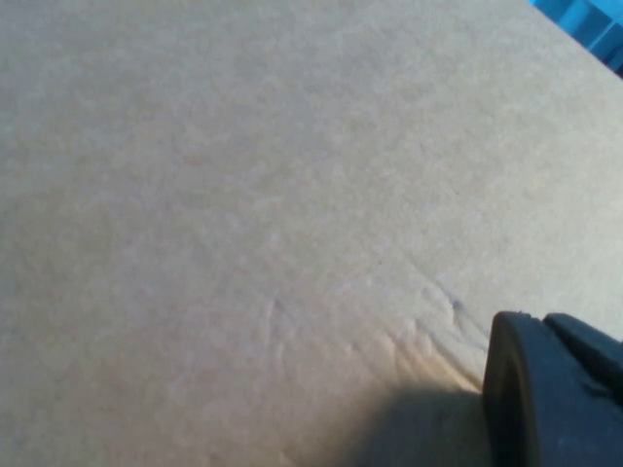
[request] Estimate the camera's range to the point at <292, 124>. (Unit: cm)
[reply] About 14.0 centimetres
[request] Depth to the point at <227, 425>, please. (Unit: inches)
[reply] About 3.8 inches
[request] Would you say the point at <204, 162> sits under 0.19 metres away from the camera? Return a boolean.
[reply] True
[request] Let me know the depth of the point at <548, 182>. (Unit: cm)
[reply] About 15.8 centimetres
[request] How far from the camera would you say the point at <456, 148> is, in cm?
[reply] About 15.4 centimetres
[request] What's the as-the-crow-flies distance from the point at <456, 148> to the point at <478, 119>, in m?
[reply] About 0.016 metres
